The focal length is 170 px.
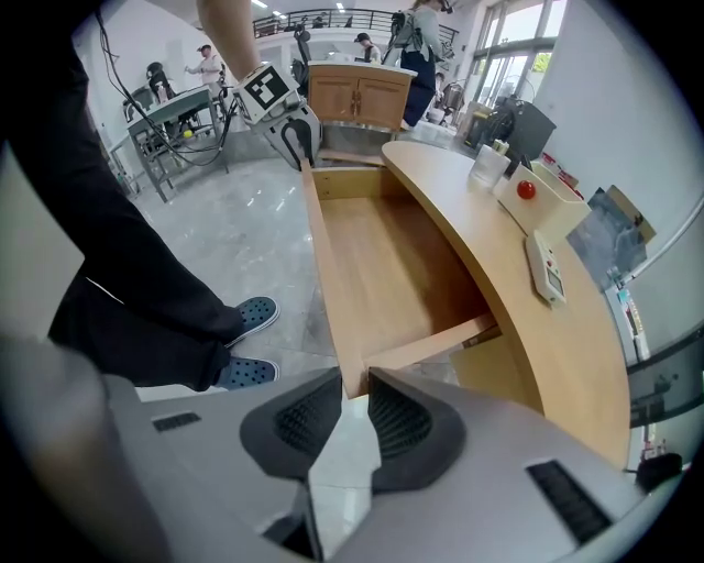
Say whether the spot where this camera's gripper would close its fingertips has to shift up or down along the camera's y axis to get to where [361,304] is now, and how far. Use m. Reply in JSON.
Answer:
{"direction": "up", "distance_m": 0.032}

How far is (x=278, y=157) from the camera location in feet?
4.265

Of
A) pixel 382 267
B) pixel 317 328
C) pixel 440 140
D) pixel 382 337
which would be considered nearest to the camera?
pixel 382 337

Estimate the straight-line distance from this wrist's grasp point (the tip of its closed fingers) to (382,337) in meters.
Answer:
0.080

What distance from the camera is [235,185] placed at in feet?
3.323

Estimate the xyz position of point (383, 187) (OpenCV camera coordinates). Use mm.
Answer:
(62, -211, 321)

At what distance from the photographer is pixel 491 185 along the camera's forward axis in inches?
10.36

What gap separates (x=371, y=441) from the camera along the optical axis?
0.385m

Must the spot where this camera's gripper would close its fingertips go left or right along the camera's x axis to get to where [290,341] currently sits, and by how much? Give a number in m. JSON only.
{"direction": "left", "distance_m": 0.202}

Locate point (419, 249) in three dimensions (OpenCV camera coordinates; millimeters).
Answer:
(103, -59, 248)

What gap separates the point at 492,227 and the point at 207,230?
3.964ft

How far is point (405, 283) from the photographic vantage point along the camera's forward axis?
21.4cm

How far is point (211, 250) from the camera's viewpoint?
687mm

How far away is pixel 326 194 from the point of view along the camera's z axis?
30.9 cm

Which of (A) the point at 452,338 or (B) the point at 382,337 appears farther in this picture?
(B) the point at 382,337

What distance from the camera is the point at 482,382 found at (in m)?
0.153

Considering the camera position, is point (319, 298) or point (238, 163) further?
point (238, 163)

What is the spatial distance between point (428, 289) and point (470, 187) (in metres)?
0.219

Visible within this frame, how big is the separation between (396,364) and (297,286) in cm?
56.4

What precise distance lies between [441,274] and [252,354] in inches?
22.96

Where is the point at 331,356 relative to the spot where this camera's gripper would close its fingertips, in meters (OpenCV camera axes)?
(-0.065, 0.172, 0.400)

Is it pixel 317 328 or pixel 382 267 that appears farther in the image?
pixel 317 328

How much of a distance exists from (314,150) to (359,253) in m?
0.239

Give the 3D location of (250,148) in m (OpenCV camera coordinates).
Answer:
(-1.006, -1.334, 1.186)

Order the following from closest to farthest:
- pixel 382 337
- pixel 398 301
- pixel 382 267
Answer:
pixel 382 337 < pixel 398 301 < pixel 382 267

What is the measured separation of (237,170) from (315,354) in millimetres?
1712

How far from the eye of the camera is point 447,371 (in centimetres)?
50.8
